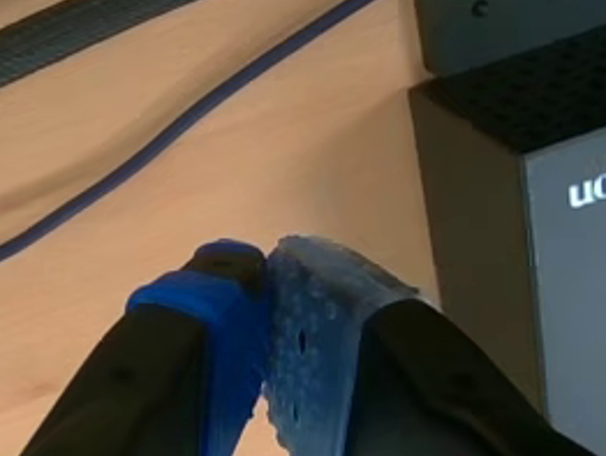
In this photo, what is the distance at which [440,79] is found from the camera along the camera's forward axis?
32.9 centimetres

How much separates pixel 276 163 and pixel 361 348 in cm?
22.5

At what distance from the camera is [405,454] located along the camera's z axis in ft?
0.313

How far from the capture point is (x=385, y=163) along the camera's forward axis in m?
0.340

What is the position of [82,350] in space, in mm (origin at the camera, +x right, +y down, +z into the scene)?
(-82, 45, 329)

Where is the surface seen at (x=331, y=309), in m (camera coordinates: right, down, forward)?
(0.003, 0.010, 0.111)

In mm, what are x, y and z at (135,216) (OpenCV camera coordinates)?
(-59, -4, 316)

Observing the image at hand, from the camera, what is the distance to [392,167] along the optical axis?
342 mm

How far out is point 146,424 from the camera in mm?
84

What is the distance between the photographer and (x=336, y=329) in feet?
0.360

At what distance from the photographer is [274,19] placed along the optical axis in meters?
0.305

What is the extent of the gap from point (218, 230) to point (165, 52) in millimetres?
68

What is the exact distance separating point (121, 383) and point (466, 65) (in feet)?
0.850

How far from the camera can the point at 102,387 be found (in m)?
0.090

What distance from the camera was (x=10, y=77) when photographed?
259 mm

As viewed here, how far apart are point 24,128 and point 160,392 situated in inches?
8.68
